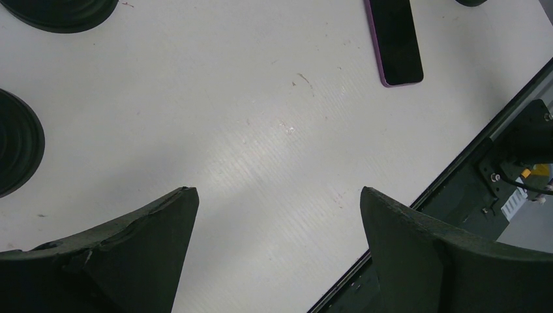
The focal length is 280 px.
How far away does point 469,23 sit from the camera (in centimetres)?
45.9

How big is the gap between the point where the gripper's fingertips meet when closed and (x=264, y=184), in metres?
0.19

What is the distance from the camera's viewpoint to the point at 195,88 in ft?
1.07

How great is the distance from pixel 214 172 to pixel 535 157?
485 mm

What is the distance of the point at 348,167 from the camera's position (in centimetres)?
37.7

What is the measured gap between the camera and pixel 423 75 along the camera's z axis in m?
0.41

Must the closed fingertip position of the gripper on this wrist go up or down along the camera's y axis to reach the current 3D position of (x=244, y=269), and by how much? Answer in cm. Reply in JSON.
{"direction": "down", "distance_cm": 10.9}

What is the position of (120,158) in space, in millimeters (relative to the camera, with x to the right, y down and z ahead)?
(-169, -1, 299)

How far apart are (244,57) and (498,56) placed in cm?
43.7

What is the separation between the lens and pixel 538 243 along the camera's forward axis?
0.47 metres

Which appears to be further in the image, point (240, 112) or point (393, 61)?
point (393, 61)

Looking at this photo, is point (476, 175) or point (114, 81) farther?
point (476, 175)

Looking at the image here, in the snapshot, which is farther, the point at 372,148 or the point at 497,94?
the point at 497,94

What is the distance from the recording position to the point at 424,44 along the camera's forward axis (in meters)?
0.43

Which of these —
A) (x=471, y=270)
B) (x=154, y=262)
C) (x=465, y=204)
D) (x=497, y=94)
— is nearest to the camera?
(x=471, y=270)

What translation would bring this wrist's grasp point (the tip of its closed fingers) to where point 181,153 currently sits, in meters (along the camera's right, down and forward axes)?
(-0.109, -0.025, 0.168)

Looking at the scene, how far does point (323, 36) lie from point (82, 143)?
31.4 cm

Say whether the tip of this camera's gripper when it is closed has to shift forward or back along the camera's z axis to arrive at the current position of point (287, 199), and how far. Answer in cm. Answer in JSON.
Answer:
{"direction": "forward", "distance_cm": 20.0}

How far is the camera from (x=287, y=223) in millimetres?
347

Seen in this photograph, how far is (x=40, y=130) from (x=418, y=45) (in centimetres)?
49.2

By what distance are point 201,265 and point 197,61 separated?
23.3 centimetres

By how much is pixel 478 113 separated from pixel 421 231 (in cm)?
46.8

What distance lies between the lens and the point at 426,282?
81 mm

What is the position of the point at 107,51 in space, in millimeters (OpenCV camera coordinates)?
(-187, -117, 302)

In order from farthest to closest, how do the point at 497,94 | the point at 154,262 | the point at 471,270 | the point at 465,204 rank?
the point at 497,94 > the point at 465,204 > the point at 154,262 > the point at 471,270

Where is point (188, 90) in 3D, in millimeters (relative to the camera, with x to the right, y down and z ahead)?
(-105, -79, 324)

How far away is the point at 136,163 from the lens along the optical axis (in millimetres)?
303
